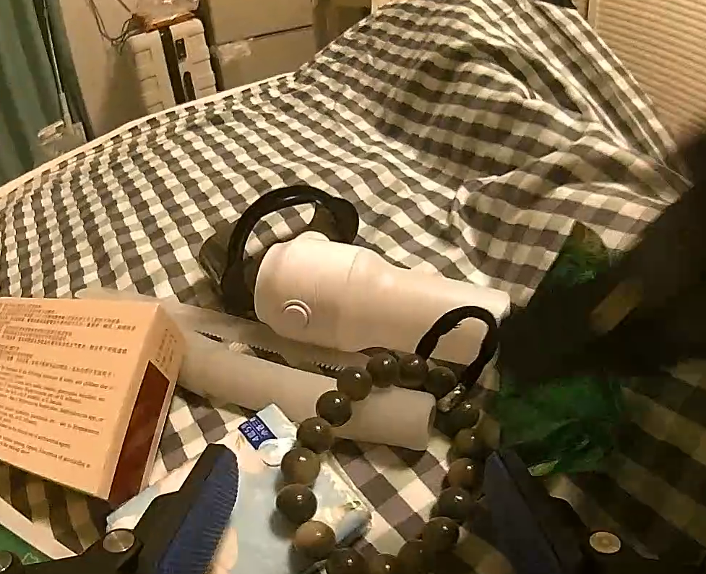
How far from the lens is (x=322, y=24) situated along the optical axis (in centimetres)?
151.0

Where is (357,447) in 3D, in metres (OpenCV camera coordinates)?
(0.001, 0.056, 0.149)

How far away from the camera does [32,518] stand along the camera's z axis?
0.402 ft

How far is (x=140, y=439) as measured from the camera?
133 mm

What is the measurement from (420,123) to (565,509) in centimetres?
26.6

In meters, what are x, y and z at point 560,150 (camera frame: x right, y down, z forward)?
(0.103, -0.071, 0.198)

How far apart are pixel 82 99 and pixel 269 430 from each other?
1.830 metres

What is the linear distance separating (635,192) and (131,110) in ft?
6.056

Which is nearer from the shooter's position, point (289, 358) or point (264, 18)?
point (289, 358)

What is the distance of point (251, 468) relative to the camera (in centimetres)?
12.0

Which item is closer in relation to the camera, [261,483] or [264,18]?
[261,483]

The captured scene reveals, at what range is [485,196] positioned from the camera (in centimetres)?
22.0

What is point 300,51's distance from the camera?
1.472 meters

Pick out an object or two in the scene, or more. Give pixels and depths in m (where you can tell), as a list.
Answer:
- white tube [303,387]: 0.153 m
- checked bedspread [449,119]: 0.268 m
- black ring [298,196]
- green packet [564,423]
- pale blue tissue packet [261,538]: 0.104 m
- brown bead bracelet [376,460]

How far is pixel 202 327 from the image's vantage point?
0.186m

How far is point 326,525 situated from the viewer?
0.342 ft

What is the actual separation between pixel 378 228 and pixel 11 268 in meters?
0.246

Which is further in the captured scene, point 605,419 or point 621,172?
point 621,172
